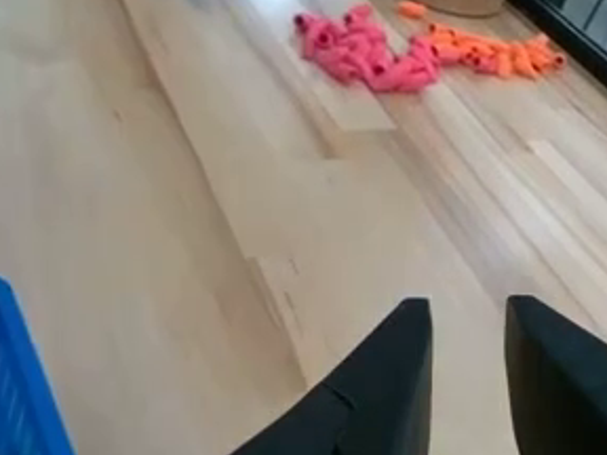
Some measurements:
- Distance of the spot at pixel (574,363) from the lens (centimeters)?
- Its depth is about 7.7 centimeters.
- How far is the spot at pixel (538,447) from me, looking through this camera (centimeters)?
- 8.4 centimeters.
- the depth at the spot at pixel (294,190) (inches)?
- 14.2 inches.
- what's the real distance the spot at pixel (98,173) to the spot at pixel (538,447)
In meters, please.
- approx 0.287 meters
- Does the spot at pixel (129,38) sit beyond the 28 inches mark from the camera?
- no
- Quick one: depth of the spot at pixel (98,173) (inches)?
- That's 13.3 inches.
